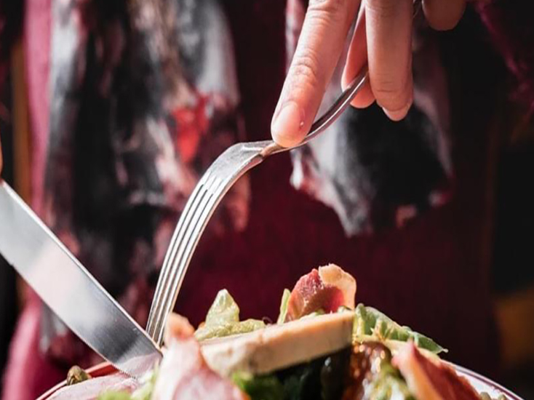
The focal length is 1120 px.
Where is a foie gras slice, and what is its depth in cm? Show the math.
Position in the image: (280, 345)
Edges: (206, 361), (351, 328)
Apparent size = √((351 - 206)² + (361 - 328)²) = 149 px
Physical size ≈ 5.4 cm
Depth = focal length · physical size / apparent size = 1120 · 5.4 / 149 = 40.6 cm
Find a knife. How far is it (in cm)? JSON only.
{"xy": [45, 262], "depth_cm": 45.6}
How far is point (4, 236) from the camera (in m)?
0.474
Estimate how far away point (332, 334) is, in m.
0.413
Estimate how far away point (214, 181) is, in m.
0.493
